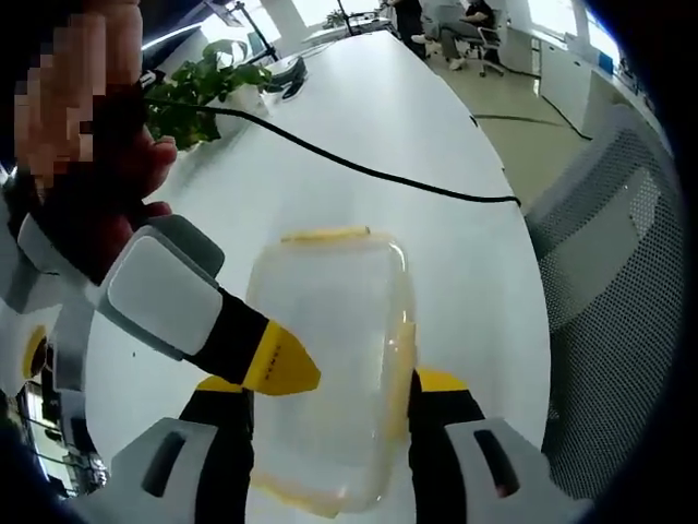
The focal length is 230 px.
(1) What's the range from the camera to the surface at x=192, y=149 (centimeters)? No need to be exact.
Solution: about 61 centimeters
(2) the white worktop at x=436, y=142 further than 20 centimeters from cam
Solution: yes
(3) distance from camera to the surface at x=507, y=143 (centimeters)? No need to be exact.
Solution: about 118 centimeters
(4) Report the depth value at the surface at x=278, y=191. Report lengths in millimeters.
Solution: about 313 millimeters
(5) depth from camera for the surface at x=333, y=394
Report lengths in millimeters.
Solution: about 173 millimeters
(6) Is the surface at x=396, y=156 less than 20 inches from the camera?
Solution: yes
